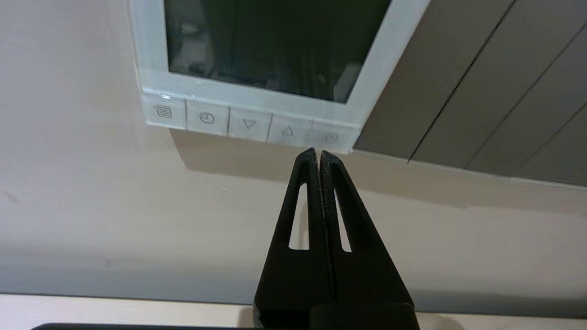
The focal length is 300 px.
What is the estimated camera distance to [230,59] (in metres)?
0.10

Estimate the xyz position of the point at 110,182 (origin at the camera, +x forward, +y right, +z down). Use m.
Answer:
(0.167, -0.103, 0.010)

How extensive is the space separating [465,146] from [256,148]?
0.318 feet

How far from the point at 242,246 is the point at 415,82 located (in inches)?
6.48

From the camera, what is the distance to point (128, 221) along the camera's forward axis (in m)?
0.20

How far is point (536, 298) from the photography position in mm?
311

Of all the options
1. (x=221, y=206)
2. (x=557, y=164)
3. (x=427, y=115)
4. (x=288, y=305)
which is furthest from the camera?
(x=221, y=206)

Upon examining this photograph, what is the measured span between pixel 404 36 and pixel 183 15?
68 mm

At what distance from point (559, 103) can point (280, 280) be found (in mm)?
129

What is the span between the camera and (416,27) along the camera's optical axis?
3.84 inches

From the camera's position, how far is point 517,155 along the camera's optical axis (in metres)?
0.14

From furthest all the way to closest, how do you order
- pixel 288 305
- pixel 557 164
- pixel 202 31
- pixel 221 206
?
pixel 221 206, pixel 557 164, pixel 202 31, pixel 288 305

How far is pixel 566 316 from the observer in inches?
13.60

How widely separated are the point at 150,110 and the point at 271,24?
5.6 cm

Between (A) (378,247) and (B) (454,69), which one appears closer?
(A) (378,247)

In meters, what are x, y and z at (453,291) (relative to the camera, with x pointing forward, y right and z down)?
(0.292, 0.158, 0.125)

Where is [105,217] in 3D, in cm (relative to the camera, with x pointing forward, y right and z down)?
(19.2, -12.2, 3.4)

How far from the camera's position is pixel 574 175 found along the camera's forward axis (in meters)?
0.15

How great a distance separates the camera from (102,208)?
0.604ft

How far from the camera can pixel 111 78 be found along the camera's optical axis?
0.12 m

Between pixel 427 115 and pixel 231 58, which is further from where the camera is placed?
pixel 427 115

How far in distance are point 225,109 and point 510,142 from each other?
12.4cm

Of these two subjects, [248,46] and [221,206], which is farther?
[221,206]
